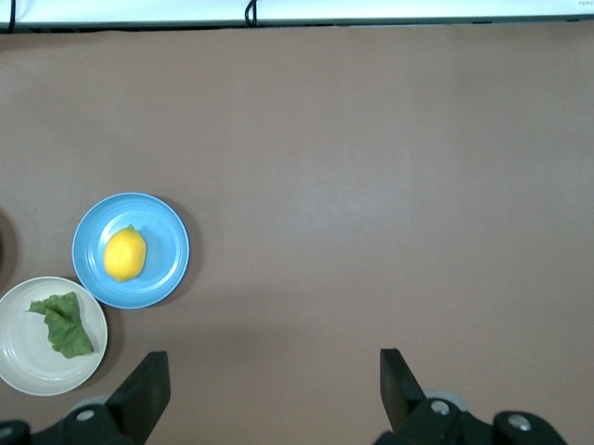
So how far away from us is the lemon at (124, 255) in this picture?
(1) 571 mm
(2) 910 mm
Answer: 1
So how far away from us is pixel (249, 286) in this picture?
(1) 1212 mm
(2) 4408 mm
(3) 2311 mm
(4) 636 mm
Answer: 4
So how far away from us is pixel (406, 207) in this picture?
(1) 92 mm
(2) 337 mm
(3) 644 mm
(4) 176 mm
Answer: 3
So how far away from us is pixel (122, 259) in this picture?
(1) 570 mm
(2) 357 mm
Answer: 1
